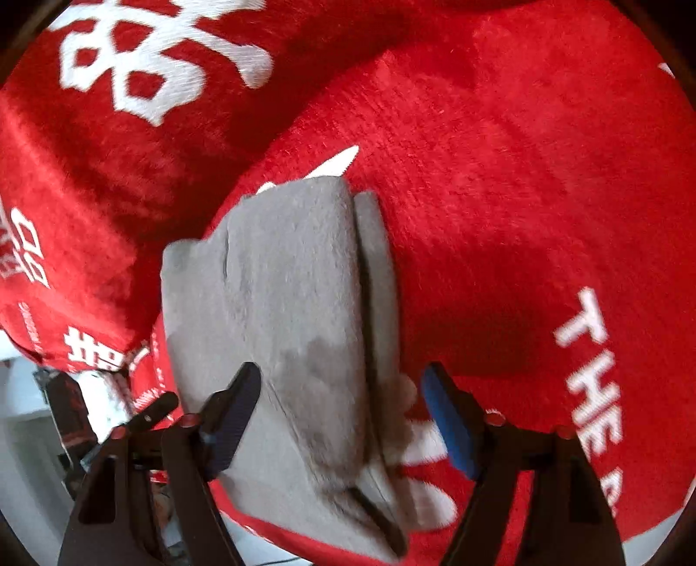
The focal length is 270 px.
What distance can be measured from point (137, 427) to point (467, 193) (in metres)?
0.299

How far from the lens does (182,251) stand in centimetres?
23.3

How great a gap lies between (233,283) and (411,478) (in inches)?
6.66

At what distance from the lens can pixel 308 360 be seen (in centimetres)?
13.3

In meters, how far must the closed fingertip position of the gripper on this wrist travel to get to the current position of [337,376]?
0.005

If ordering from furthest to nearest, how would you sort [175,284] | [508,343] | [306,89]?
[175,284], [306,89], [508,343]

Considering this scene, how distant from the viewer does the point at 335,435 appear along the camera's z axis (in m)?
0.122

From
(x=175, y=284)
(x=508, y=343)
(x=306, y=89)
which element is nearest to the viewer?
(x=508, y=343)

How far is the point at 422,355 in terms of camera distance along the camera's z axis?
13.8 centimetres

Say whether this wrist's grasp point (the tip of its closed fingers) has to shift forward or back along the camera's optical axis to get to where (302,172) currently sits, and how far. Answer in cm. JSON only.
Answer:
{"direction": "forward", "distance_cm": 5.8}

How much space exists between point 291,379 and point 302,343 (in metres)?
0.021

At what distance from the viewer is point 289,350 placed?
0.140m

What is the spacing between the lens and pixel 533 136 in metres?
0.101

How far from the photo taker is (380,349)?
13.9 centimetres

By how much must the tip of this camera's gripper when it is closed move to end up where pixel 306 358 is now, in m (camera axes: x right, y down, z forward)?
(-0.018, -0.005, 0.005)

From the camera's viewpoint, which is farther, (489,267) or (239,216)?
(239,216)

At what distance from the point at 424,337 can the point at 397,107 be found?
0.149 metres

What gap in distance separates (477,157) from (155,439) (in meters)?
0.199

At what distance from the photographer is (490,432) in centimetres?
6.5

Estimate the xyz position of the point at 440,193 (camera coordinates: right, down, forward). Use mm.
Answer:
(56, -57, 133)

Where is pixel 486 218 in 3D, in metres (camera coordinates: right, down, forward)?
(0.077, -0.041, 0.120)

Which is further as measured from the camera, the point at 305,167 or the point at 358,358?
the point at 305,167

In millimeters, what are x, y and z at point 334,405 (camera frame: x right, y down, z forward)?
(-3, 54, 124)

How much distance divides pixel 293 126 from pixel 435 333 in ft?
0.632

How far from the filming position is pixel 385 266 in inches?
5.56

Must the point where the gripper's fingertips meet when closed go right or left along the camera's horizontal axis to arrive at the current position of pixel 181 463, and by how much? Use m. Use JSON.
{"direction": "left", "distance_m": 0.044}
